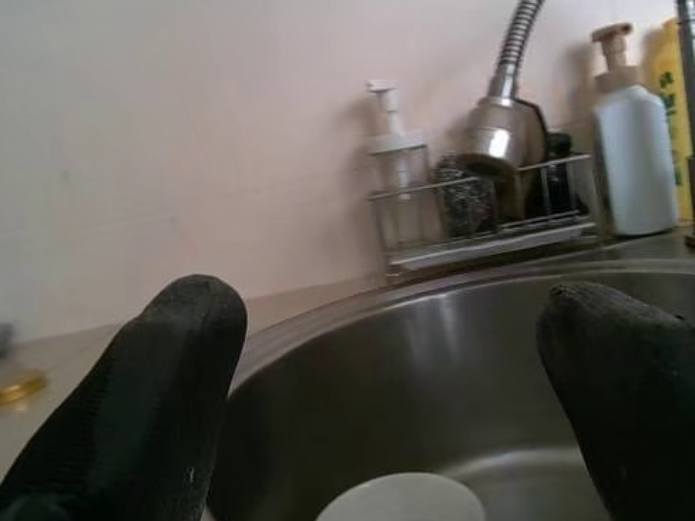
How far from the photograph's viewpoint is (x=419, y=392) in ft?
1.599

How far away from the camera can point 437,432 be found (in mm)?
488

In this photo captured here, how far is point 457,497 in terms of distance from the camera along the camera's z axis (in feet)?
1.350

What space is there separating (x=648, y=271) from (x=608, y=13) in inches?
10.13

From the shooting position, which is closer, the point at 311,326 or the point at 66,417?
the point at 66,417

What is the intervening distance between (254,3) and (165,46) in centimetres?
9.8

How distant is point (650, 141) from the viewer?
49.2 centimetres

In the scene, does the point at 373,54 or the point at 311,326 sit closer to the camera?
the point at 311,326

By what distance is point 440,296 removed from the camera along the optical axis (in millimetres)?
497

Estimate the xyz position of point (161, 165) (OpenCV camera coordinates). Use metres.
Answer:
(-0.190, -0.097, 0.594)

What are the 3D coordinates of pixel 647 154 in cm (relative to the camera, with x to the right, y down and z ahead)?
(26.1, -9.2, 49.4)

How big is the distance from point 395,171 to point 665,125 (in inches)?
9.33

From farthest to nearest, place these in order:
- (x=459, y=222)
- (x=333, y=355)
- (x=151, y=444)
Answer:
(x=459, y=222) → (x=333, y=355) → (x=151, y=444)

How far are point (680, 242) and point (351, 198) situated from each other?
11.74 inches

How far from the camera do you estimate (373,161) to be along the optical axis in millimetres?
550

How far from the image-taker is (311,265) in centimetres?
60.0

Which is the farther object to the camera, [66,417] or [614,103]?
[614,103]

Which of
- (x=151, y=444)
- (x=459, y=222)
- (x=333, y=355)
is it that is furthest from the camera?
(x=459, y=222)

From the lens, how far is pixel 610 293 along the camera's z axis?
0.093 metres

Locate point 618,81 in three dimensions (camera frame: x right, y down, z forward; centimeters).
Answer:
(24.0, -15.8, 50.0)

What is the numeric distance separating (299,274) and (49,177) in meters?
0.285

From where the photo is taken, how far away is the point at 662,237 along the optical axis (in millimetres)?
494
